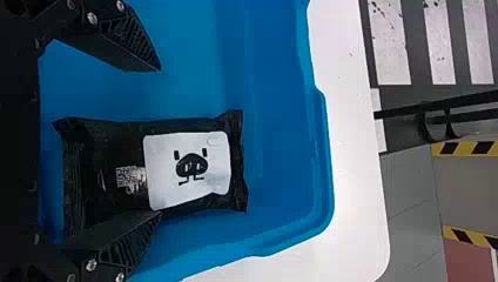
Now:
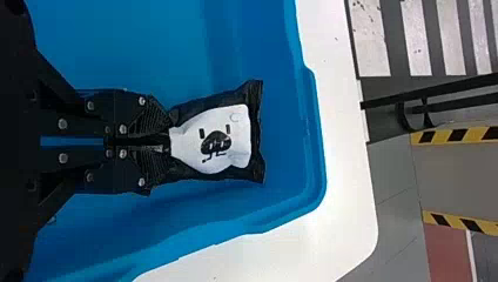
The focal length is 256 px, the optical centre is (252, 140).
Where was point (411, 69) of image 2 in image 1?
[434, 78]
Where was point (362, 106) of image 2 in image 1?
[379, 116]
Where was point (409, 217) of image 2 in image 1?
[427, 232]
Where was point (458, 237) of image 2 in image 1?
[482, 255]
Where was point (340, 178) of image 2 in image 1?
[350, 195]
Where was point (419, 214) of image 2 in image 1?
[439, 228]
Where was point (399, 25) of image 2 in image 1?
[422, 32]
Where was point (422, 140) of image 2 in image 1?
[443, 151]
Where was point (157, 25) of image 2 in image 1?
[173, 45]
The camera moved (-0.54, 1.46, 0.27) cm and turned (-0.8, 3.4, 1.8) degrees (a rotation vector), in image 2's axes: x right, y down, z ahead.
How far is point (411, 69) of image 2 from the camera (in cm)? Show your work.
Match in image 1: (434, 78)
Lens distortion: small
With the camera's turn undone = (434, 78) rotated by (0.8, -3.4, -1.8) degrees = (411, 71)
Shift in y = 71 − 69 = 2 px, too small to triangulate
Depth ≈ 208.8 cm
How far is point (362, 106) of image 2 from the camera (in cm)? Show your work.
Match in image 1: (379, 116)
Lens distortion: small
With the camera's turn undone = (379, 116) rotated by (0.8, -3.4, -1.8) degrees = (360, 109)
Shift in y = 109 − 106 = 3 px, too small to triangulate
Depth ≈ 147.1 cm
